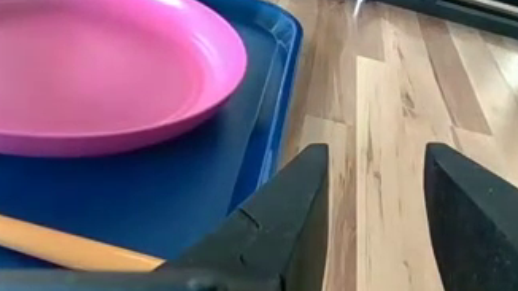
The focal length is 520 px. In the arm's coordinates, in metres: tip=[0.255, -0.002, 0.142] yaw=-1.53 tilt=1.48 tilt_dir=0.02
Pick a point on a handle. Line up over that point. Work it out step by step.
Handle: pixel (75, 252)
Where the gripper would land: below the picture
Offset right in the picture ~ -0.101 m
Offset up in the picture ~ 0.092 m
Picture right, in the arm's axes = (cos(yaw), sin(yaw)) = (cos(-1.53), sin(-1.53)) = (0.041, -0.999)
Picture up, in the arm's axes = (-sin(yaw), cos(yaw)) = (0.999, 0.041)
Move = offset right * picture right + offset up * picture up = -0.101 * (0.041, -0.999) + 0.092 * (0.999, 0.041) = (0.088, 0.105) m
Goal = tip + move = (0.255, -0.002) + (0.088, 0.105) = (0.343, 0.103) m
Length of the move = sqrt(0.088**2 + 0.105**2) = 0.137 m
Lined up to begin with (within 0.02 m)? 0.137 >= 0.02, so no
